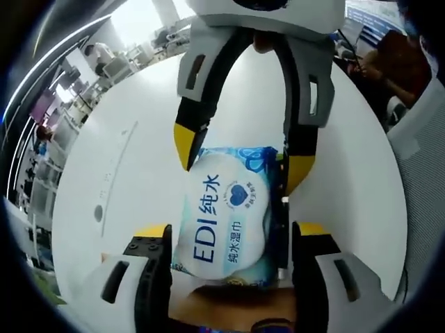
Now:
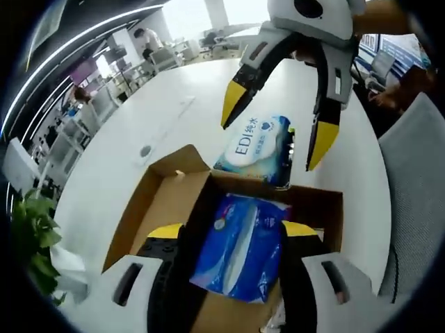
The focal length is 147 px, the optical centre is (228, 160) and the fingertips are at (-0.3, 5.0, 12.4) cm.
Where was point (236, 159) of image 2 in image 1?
[198, 271]
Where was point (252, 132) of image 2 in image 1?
[215, 214]
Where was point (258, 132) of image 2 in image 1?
[226, 213]
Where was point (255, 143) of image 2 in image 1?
[225, 238]
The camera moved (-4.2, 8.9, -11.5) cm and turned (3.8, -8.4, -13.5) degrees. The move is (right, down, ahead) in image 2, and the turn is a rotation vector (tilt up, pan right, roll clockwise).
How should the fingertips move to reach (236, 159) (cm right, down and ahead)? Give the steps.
In image 1: (198, 271)
Lens distortion: too large to triangulate
Depth by eye: about 20.5 cm
Right of the camera = (x - centre x) * depth / focal length = (236 - 228) * 20.5 / 147 = 1.1 cm
Down from the camera = (y - centre y) * depth / focal length = (159 - 160) * 20.5 / 147 = -0.1 cm
Offset = (right, down, depth) - fingertips = (1.1, -0.1, 20.5) - (-0.3, 5.0, 12.4) = (1.4, -5.1, 8.1) cm
Would closing now pinch that exact spot? no
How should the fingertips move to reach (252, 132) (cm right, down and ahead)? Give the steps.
In image 1: (215, 214)
Lens distortion: small
With the camera's turn undone = (215, 214) rotated by (-3.8, 8.4, 13.5) degrees = (223, 223)
Disparity in y = 223 - 132 = 91 px
Pixels from centre = 223 - 160 = 63 px
Depth = (focal length * move down - pixels from centre * move ahead) / disparity = (147 * 8.9 - 63 * (-11.5)) / 91 = (1308.3 - (-724.5)) / 91 = 2032.8 / 91 = 22.3 cm
Right of the camera = (x - centre x) * depth / focal length = (252 - 228) * 22.3 / 147 = 3.6 cm
Down from the camera = (y - centre y) * depth / focal length = (132 - 160) * 22.3 / 147 = -4.2 cm
Offset = (right, down, depth) - fingertips = (3.6, -4.2, 22.3) - (-0.3, 5.0, 12.4) = (3.9, -9.2, 9.9) cm
Would closing now pinch that exact spot? no
